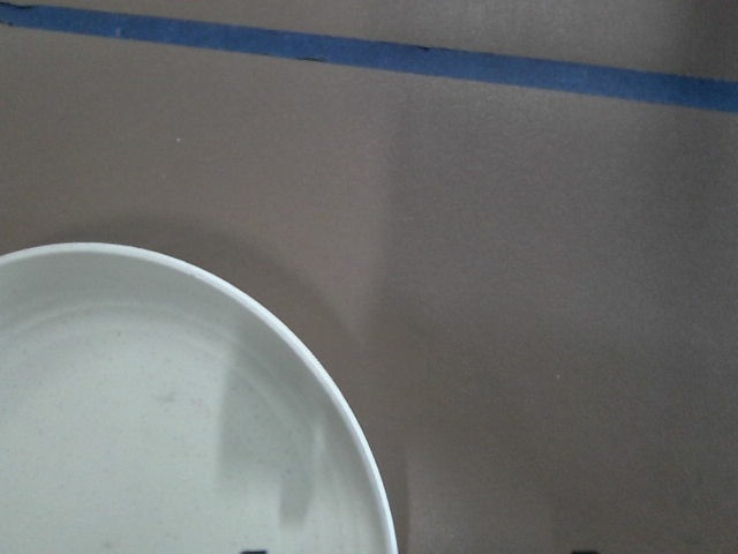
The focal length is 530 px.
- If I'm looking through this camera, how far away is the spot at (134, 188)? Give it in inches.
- Maybe 7.7 in.
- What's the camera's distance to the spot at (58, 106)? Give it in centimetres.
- I'd estimate 20.3 cm.
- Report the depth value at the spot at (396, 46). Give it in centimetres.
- It's roughly 18.5 cm from the lens.
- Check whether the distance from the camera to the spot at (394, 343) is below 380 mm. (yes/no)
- yes
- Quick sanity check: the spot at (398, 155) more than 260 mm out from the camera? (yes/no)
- no
